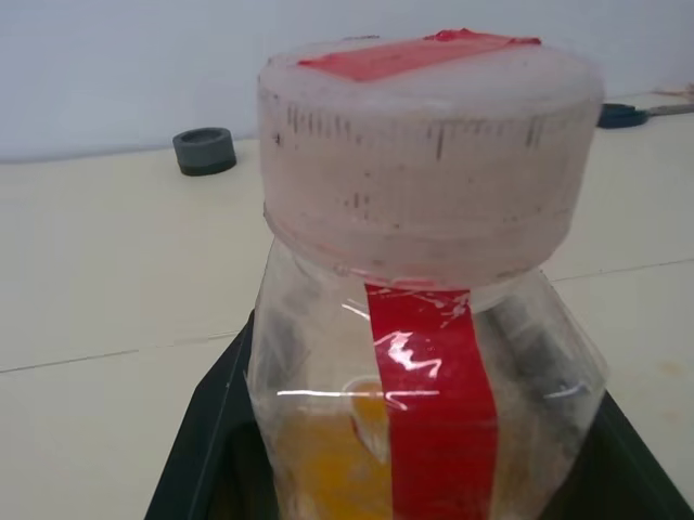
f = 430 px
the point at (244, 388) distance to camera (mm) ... 67
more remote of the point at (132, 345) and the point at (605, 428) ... point at (132, 345)
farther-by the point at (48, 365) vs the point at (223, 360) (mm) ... 161
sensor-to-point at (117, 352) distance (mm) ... 241
